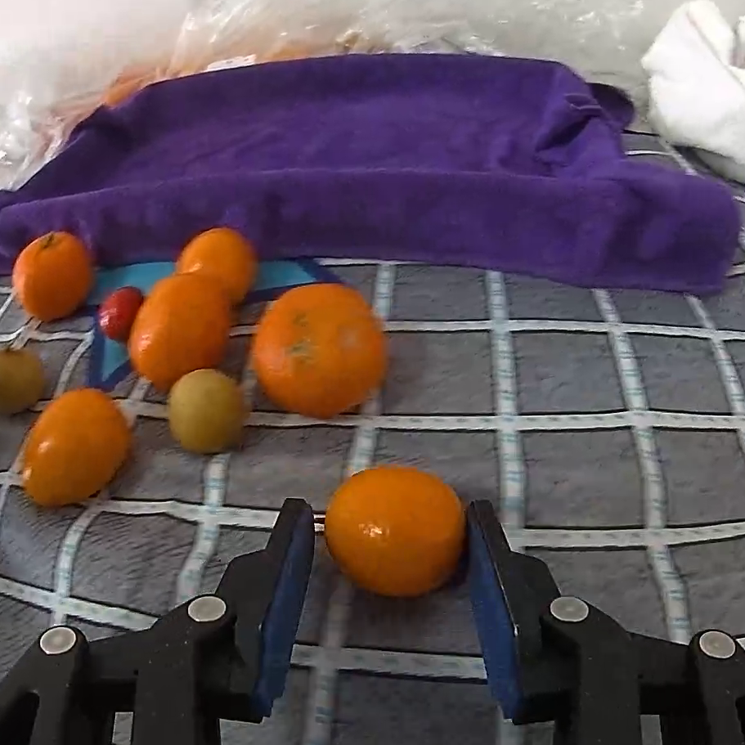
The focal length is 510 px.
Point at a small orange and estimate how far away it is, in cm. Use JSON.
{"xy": [395, 530], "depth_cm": 10.3}
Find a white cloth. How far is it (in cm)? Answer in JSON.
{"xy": [738, 106], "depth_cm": 21.0}
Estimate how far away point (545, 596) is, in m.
0.08
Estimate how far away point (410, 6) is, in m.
0.35
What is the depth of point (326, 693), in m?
0.10
